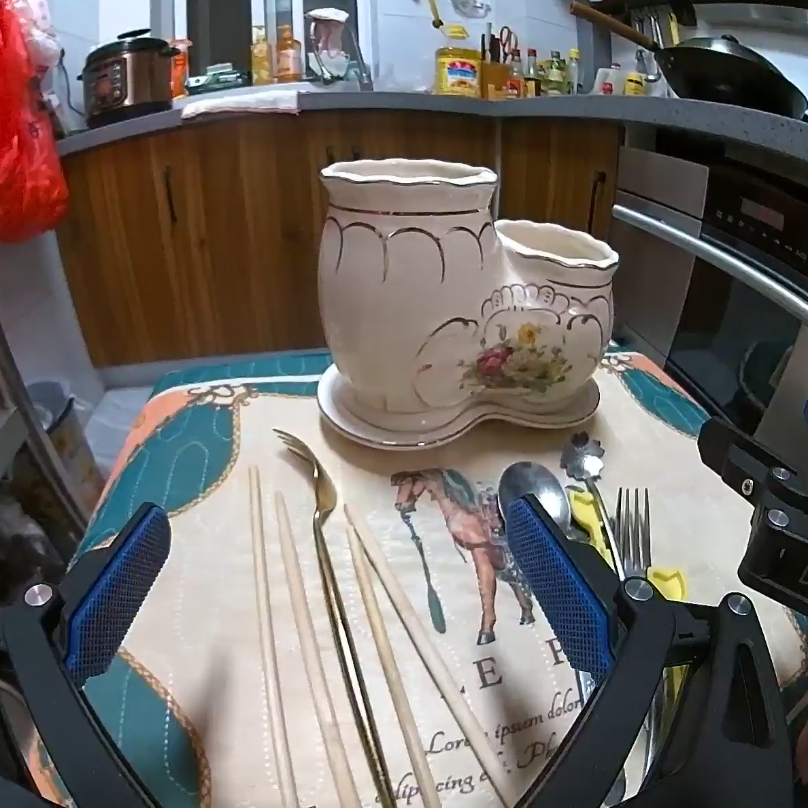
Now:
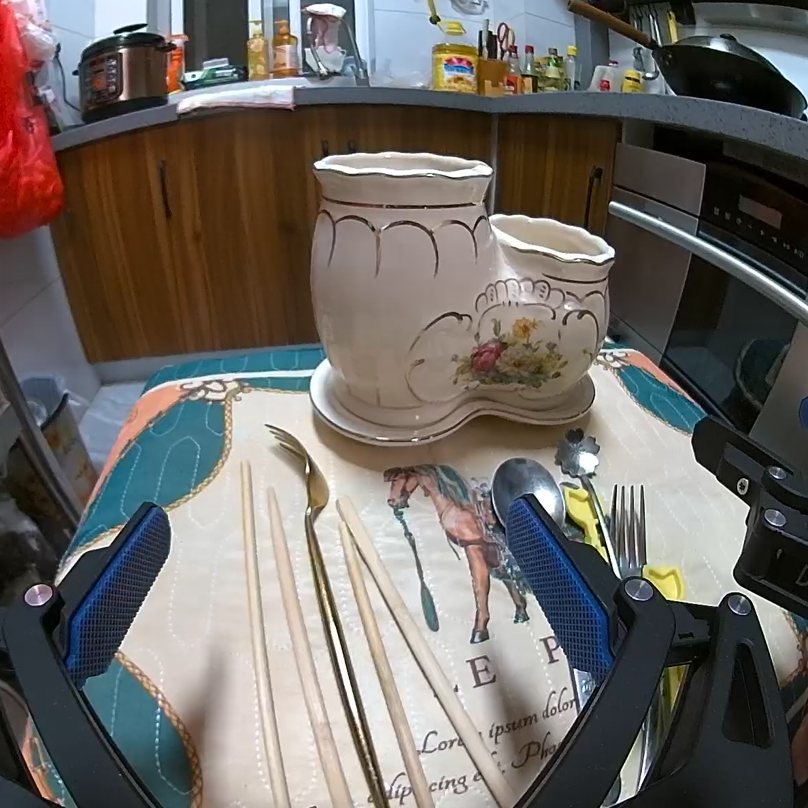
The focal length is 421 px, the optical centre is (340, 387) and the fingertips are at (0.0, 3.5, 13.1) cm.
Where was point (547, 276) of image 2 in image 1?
[552, 281]
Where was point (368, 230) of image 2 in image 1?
[375, 237]
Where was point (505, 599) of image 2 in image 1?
[510, 601]
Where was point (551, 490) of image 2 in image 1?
[556, 493]
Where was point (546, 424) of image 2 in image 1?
[551, 428]
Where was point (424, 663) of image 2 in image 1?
[431, 665]
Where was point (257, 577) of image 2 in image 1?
[265, 580]
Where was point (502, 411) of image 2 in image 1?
[508, 415]
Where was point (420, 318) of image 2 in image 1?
[427, 324]
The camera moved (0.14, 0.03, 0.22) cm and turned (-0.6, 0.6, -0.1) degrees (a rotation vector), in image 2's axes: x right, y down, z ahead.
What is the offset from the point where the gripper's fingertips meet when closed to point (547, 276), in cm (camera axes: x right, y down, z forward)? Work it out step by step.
In image 1: (552, 281)
Lens distortion: too large to triangulate
Depth by eye ≈ 18.3 cm
Right of the camera ≈ 10.1 cm
Down from the camera ≈ -5.4 cm
Offset = (right, down, depth) - fingertips = (10.1, -5.4, 18.3) - (0.0, 3.5, 13.1) = (10.1, -8.9, 5.2) cm
Would the fingertips close on that exact spot? no
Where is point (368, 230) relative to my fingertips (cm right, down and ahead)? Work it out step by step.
In image 1: (375, 237)
Lens distortion: small
Corrected for the turn = (375, 237) rotated by (0.6, -0.6, 0.1) degrees = (371, 232)
Parallax in x = 371 - 368 = 3 px, too small to triangulate
Depth by eye ≈ 16.4 cm
Right of the camera ≈ 1.1 cm
Down from the camera ≈ -6.4 cm
Offset = (right, down, depth) - fingertips = (1.1, -6.4, 16.4) - (0.0, 3.5, 13.1) = (1.1, -9.9, 3.3) cm
Would the fingertips close on that exact spot? no
